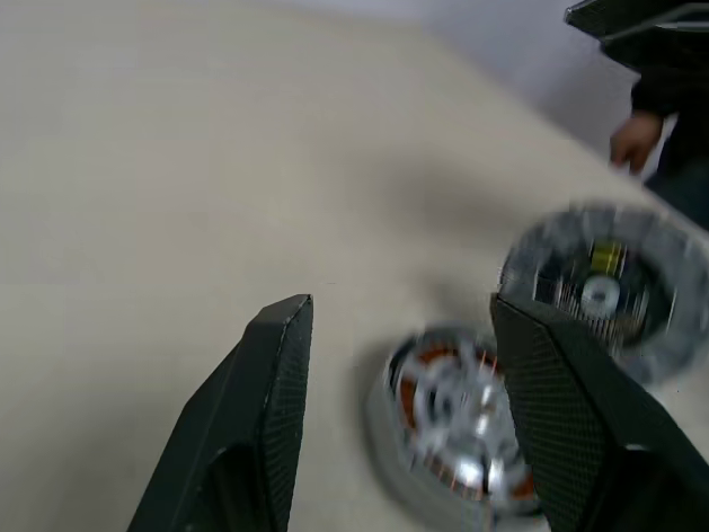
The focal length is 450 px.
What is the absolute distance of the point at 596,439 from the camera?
0.201ft

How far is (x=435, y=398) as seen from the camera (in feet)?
0.598

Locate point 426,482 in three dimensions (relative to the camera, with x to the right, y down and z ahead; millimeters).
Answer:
(26, 79, 160)

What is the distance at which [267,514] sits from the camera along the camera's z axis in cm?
6.6

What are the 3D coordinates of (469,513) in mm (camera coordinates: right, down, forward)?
(42, 90, 159)

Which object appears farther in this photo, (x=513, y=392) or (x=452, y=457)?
(x=452, y=457)

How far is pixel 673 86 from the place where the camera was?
0.690ft

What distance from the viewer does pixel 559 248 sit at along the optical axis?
0.201m

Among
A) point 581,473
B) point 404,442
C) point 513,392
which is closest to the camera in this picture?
point 581,473

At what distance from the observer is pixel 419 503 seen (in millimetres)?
165

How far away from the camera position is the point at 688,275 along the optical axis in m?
0.179

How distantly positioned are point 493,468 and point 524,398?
0.329ft

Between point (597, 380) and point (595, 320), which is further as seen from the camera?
point (595, 320)

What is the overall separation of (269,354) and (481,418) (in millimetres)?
138

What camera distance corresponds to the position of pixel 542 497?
79 millimetres

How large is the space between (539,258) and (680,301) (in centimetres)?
5.7

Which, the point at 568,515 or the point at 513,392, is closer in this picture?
the point at 568,515

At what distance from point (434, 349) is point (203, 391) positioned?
145 millimetres

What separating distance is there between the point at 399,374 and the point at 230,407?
0.130 meters

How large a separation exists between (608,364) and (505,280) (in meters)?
0.147

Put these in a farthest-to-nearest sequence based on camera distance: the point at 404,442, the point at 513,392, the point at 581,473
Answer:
the point at 404,442
the point at 513,392
the point at 581,473

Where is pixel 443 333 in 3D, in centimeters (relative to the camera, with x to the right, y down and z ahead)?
(4.1, 3.1, 20.6)

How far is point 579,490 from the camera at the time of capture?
0.065 metres
